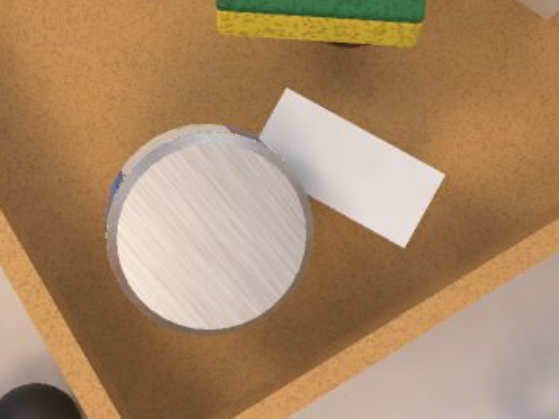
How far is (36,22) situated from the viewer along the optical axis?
22.94 inches

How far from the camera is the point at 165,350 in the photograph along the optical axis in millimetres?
573

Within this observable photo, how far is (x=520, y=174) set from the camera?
598 mm

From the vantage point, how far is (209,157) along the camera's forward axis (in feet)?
1.601

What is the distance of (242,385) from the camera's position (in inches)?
22.62

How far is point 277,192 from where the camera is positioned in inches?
19.50

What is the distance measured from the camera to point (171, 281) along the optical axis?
49.5 cm
